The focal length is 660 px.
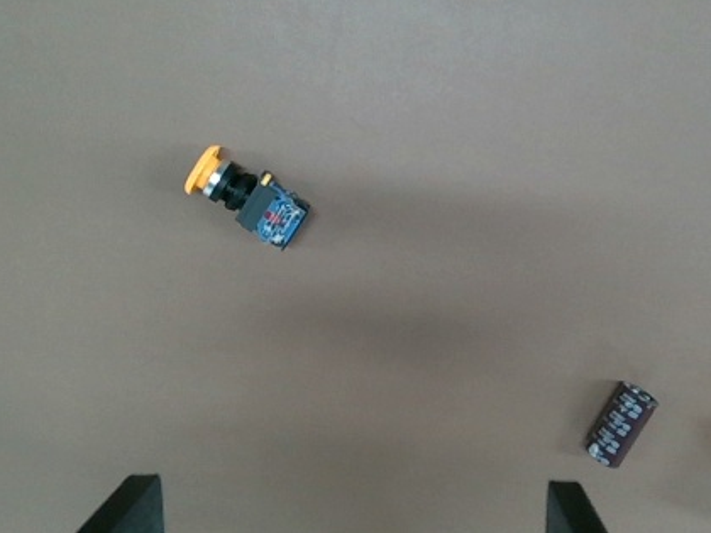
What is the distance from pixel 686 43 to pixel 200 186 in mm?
349

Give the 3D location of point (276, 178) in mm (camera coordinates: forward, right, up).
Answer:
(471, -55, 63)

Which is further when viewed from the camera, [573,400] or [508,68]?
[573,400]

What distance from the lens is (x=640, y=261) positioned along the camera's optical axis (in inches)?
18.74

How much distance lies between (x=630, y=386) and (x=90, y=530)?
453mm

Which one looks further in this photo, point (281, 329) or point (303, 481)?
point (303, 481)

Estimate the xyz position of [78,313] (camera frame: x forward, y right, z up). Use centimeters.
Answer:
(50.4, -20.6, -3.5)

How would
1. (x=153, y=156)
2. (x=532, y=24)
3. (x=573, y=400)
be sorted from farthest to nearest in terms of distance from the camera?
(x=573, y=400), (x=153, y=156), (x=532, y=24)

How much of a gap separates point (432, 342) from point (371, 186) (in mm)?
128

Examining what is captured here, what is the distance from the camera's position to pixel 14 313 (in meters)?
0.506

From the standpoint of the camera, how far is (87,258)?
0.492 metres

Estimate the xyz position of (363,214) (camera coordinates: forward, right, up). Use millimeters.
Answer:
(475, 6, 38)

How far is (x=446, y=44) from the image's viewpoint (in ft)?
1.454

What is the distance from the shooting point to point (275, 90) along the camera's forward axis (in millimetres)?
456

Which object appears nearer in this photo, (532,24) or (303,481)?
(532,24)

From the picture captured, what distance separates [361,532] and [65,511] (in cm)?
24.1

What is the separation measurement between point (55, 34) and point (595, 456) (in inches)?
19.46

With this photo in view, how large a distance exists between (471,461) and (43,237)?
14.45 inches

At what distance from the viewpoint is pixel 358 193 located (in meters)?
0.472

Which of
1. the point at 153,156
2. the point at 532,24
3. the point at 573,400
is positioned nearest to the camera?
the point at 532,24

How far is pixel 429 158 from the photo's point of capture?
463 millimetres

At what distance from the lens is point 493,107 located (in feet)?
1.484

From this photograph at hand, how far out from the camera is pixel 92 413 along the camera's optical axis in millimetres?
525
